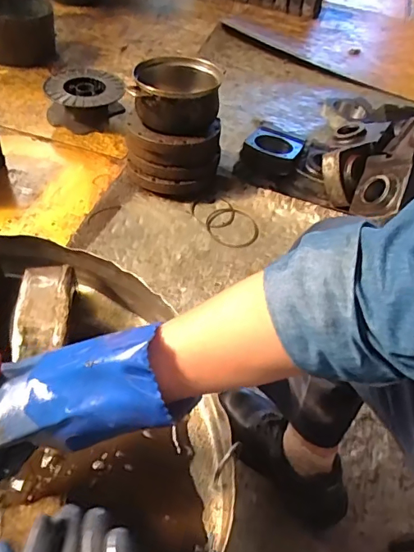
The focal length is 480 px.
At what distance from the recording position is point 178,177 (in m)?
1.26

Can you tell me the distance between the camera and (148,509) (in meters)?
0.52

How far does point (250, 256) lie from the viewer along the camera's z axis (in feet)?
3.96

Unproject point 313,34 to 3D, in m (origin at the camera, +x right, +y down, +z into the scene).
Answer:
(0.542, -1.233, 2.382)

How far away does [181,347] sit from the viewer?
377 millimetres

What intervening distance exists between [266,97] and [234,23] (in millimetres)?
585

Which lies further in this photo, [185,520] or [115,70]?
[115,70]

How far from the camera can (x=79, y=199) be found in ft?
4.30

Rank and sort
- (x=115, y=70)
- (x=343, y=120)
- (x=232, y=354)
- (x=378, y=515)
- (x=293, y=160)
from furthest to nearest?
1. (x=115, y=70)
2. (x=343, y=120)
3. (x=293, y=160)
4. (x=378, y=515)
5. (x=232, y=354)

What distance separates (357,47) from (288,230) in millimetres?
1553

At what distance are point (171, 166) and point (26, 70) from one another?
3.045 ft

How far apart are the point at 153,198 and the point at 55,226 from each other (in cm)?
26.7

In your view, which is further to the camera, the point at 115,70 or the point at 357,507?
the point at 115,70

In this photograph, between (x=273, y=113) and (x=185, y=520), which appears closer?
(x=185, y=520)

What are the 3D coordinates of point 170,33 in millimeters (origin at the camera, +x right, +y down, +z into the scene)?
(-156, -1021, 1948)

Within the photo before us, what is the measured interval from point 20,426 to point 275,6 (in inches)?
104.25

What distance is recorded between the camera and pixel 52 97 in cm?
152.7

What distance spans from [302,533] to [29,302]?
1.915 ft

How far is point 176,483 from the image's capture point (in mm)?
540

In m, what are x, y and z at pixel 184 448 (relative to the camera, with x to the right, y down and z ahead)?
(-0.027, 0.196, 0.564)

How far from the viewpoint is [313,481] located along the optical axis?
769 mm

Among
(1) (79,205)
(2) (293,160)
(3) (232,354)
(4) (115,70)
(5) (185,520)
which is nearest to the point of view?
(3) (232,354)

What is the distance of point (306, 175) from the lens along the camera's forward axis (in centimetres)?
141.7
